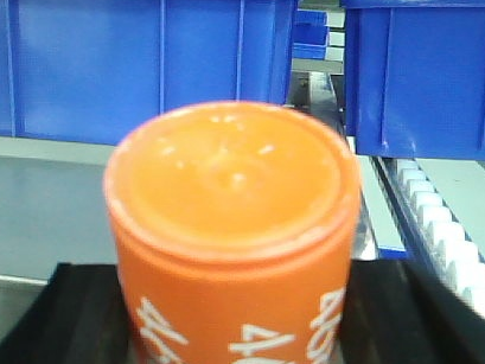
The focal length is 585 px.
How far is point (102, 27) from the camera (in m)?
0.501
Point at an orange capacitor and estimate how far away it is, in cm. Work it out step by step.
Position in the image: (231, 196)
Endpoints: (118, 272), (349, 272)
Span in the image = 349 - 118 = 231 px
Physical span ≈ 3.8 cm
Depth = focal length × physical span / span in the image = 585 × 3.8 / 231 = 9.6 cm
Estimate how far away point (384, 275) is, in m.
0.104
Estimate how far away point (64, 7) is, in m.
0.499
